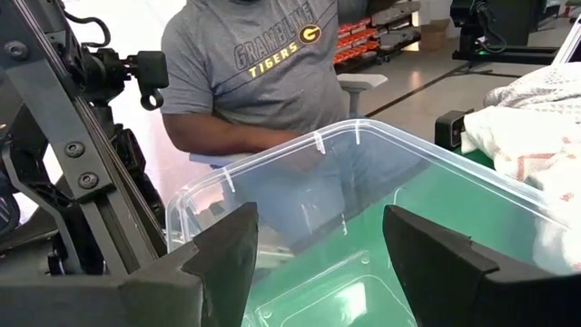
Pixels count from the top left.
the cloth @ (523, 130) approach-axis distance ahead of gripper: 23.2 centimeters
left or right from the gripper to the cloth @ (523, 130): right
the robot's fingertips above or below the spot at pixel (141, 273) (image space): above
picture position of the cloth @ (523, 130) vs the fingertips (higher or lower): higher
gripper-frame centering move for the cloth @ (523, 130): right: 25.8 centimeters, then down: 2.4 centimeters
